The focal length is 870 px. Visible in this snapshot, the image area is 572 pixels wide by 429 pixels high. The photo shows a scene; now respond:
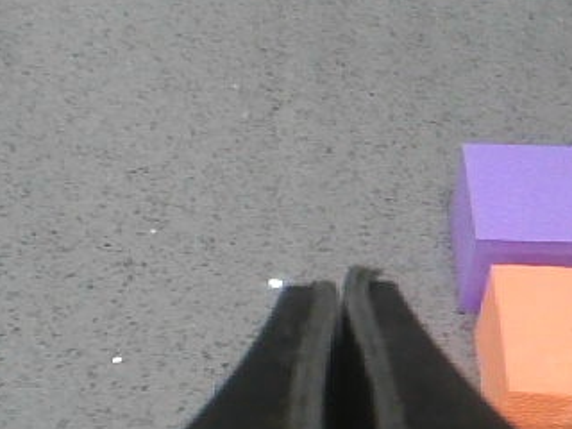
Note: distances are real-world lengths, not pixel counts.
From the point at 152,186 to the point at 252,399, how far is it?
0.423 meters

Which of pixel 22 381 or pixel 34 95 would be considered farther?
pixel 34 95

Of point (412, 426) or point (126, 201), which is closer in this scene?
point (412, 426)

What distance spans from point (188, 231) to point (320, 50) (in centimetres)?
16.9

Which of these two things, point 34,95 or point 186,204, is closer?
point 186,204

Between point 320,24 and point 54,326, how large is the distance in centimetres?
27.3

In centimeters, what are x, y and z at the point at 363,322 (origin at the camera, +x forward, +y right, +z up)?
(10.6, 0.9, -1.3)

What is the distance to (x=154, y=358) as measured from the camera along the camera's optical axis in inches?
17.10

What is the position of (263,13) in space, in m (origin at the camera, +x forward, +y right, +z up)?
(0.604, -0.016, 0.140)

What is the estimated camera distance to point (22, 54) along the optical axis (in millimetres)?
577

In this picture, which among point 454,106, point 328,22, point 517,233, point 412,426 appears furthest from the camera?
point 328,22

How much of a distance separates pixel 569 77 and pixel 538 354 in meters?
0.256

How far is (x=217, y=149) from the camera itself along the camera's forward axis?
521 millimetres

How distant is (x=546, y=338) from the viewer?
36.6cm

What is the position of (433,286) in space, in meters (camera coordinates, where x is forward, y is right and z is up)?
(0.457, 0.077, -0.038)

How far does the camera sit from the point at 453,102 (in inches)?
21.40

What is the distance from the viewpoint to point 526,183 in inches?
16.63

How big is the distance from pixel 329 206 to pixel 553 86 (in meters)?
0.176

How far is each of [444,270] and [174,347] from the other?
0.144 m

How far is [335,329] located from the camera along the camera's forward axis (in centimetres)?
10.8

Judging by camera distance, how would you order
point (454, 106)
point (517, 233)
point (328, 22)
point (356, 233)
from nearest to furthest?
point (517, 233) < point (356, 233) < point (454, 106) < point (328, 22)

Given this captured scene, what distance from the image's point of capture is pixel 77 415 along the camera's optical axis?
41.7 centimetres

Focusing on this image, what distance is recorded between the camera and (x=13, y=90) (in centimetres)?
55.6
